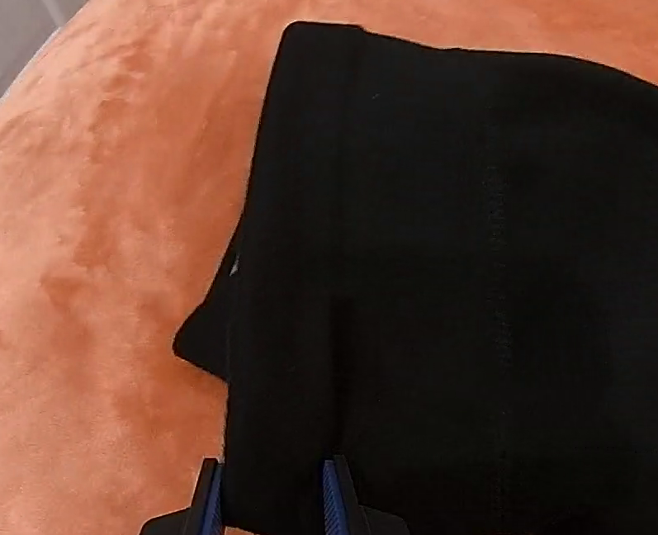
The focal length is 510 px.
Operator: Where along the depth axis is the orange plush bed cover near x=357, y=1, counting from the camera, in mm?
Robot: 277 mm
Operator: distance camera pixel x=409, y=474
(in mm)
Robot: 135 mm
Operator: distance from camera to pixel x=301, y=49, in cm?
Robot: 21.5 cm
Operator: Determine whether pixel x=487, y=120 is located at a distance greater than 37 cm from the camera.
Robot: Nope
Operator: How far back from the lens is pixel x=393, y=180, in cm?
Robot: 18.0 cm
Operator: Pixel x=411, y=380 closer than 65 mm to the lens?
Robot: Nope
